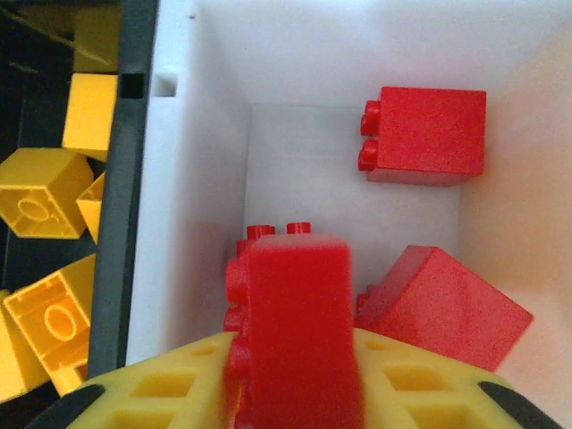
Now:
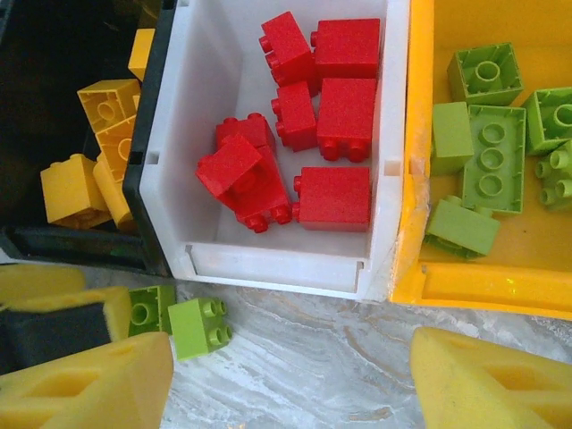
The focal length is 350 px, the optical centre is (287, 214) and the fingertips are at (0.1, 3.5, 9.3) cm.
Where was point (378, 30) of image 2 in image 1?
[484, 112]
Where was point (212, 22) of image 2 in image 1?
[210, 99]
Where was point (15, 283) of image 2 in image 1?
out of view
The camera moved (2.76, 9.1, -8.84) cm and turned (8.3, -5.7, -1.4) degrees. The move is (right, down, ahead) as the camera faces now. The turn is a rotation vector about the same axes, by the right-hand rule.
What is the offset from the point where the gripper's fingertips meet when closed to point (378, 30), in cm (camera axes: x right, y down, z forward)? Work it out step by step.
In image 1: (484, 112)
Lens distortion: small
Corrected for the turn = (484, 112) rotated by (-8.3, 5.7, 1.4) degrees = (528, 166)
Shift in x = 528 - 378 = 150 px
Pixels from centre = 528 - 287 = 241 px
Depth = (focal length × move right - pixels from centre × move ahead) / shift = (350 × 2.76 - 241 × (-8.84)) / 150 = (966 - (-2130.44)) / 150 = 3096.44 / 150 = 20.6 cm
Right of the camera ≈ 5.5 cm
Down from the camera ≈ -10.9 cm
Offset = (right, down, depth) - fingertips = (5.5, -10.9, 20.6) - (0.1, 3.5, 9.3) = (5.4, -14.4, 11.3) cm
Is that point where the fingertips would close? no
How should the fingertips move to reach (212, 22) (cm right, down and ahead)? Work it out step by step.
In image 1: (210, 99)
Lens distortion: small
Corrected for the turn = (210, 99) rotated by (-8.3, 5.7, 1.4) degrees = (250, 153)
Shift in y = 153 - 22 = 131 px
Pixels from centre = 153 - 214 = -61 px
Depth = (focal length × move down - pixels from centre × move ahead) / shift = (350 × 9.1 - (-61) × (-8.84)) / 131 = (3185 - 539.24) / 131 = 2645.76 / 131 = 20.2 cm
Right of the camera = (x - centre x) × depth / focal length = (212 - 287) × 20.2 / 350 = -4.3 cm
Down from the camera = (y - centre y) × depth / focal length = (22 - 214) × 20.2 / 350 = -11.1 cm
Offset = (right, down, depth) - fingertips = (-4.3, -11.1, 20.2) - (0.1, 3.5, 9.3) = (-4.4, -14.6, 10.9) cm
Is that point where the fingertips would close? no
